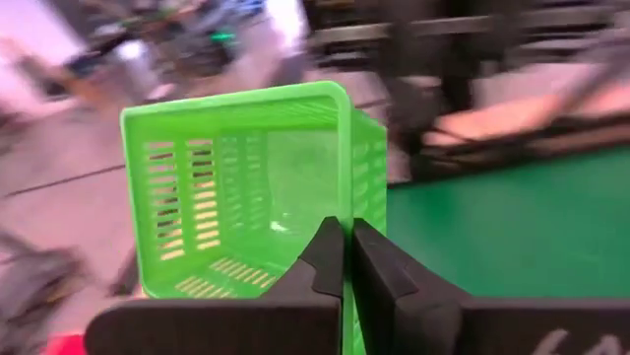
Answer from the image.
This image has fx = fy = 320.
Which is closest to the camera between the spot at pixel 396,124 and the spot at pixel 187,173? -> the spot at pixel 187,173
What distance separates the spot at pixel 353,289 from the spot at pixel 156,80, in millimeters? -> 4992 mm
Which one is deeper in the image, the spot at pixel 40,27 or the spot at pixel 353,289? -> the spot at pixel 40,27
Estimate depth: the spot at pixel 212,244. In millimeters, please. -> 219 mm
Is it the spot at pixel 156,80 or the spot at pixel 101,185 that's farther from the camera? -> the spot at pixel 156,80
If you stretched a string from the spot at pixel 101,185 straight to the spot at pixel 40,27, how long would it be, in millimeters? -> 2840 mm
